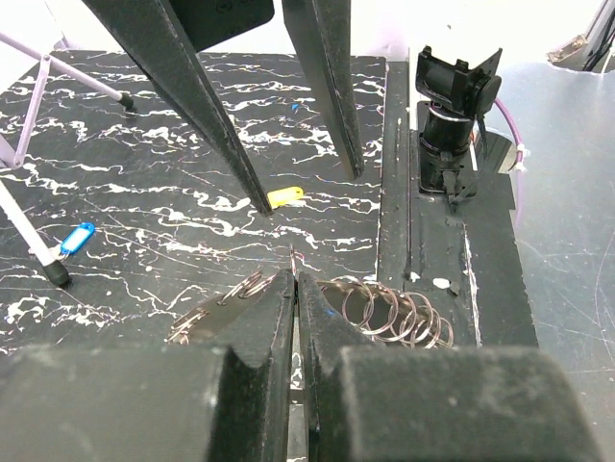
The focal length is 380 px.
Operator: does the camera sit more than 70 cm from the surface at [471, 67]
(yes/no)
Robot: no
